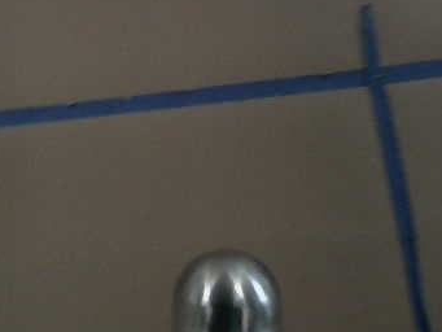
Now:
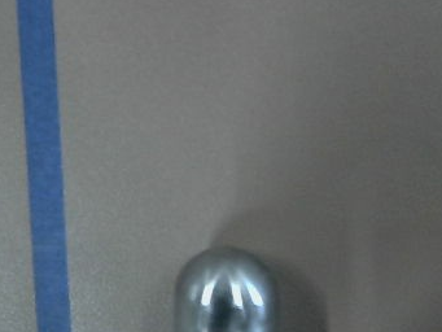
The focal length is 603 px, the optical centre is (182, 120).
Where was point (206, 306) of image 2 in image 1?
moved
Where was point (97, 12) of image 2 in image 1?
out of view
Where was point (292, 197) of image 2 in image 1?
out of view
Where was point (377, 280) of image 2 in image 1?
out of view
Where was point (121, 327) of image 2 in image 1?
out of view
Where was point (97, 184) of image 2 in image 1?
out of view
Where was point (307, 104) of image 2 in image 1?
out of view
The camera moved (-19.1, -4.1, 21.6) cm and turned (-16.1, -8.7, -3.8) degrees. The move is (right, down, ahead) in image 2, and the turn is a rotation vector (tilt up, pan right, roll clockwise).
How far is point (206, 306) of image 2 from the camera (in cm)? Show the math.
In image 1: it moved, so can't triangulate
Estimated depth ≈ 13.9 cm
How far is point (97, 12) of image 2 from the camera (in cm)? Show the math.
In image 1: out of view, so can't triangulate
Estimated depth ≈ 14.9 cm
